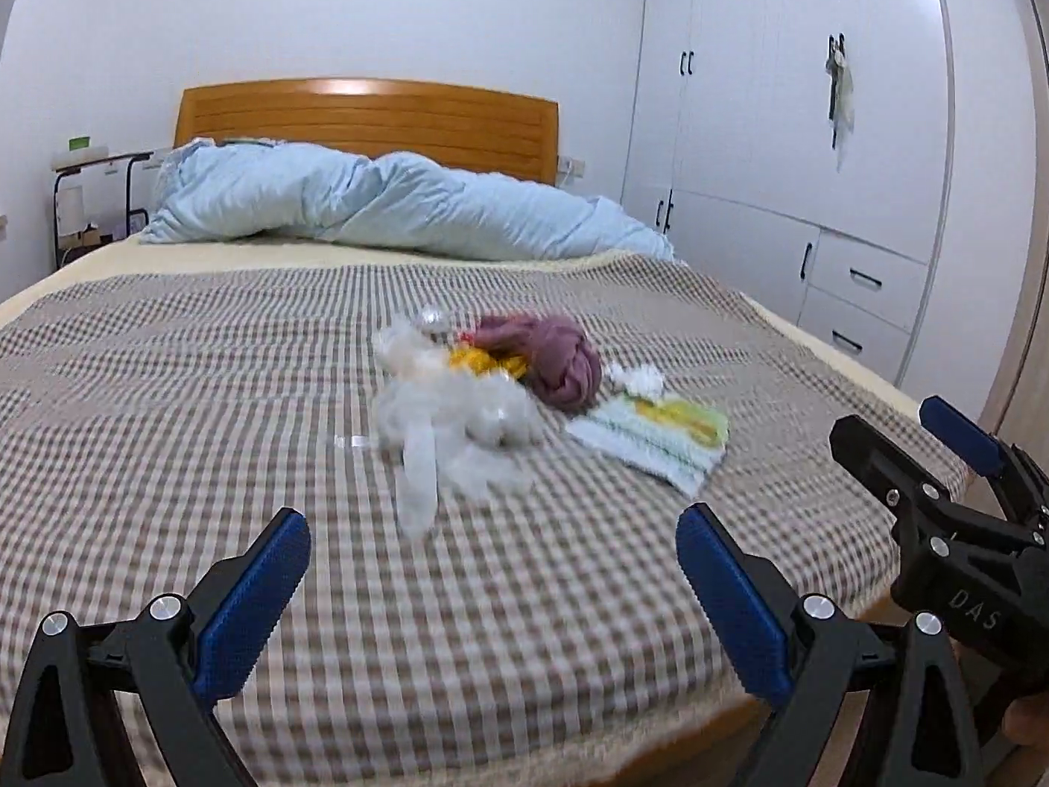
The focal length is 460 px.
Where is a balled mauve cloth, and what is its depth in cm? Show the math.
Pixel: (557, 360)
Edge pixels: (525, 374), (570, 319)
Size in pixels = sqrt((570 - 525)^2 + (374 - 319)^2) = 71 px
Real size: about 6.7 cm
Distance from the camera = focal length * real size / size in pixels = 460 * 6.7 / 71 = 43.4 cm
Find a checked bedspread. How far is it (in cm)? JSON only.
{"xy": [200, 405], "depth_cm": 32.5}
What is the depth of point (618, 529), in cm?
26.8
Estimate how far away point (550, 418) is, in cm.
39.9
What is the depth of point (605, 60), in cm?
190.3
